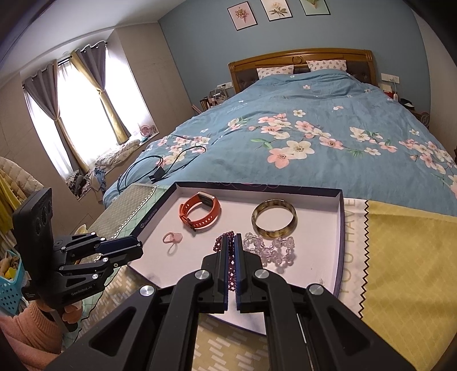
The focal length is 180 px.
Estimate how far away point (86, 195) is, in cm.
151.7
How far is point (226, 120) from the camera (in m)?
0.920
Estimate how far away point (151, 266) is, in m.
0.234
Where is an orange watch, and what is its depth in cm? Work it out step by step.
Pixel: (202, 197)
Edges: (183, 222), (216, 199)
Size in the image = √((216 − 183)² + (222 − 199)²) = 40 px
Actual size ≈ 6.4 cm
Depth = focal length × actual size ÷ size in the image = 180 × 6.4 ÷ 40 = 28.8 cm
